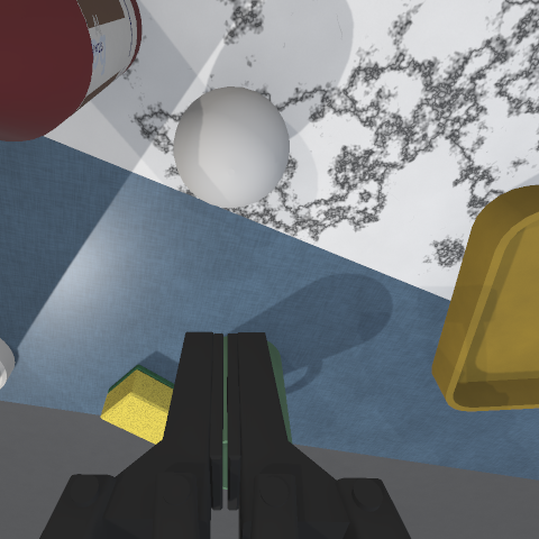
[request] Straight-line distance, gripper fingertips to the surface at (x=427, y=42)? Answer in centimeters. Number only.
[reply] 22.5
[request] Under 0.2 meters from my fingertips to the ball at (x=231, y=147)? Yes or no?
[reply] Yes
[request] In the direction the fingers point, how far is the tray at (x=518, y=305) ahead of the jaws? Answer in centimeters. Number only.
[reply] 18.3
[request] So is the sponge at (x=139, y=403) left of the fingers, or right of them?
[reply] left
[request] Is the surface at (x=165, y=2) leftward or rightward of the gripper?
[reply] left
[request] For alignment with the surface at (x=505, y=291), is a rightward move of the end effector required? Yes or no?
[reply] Yes
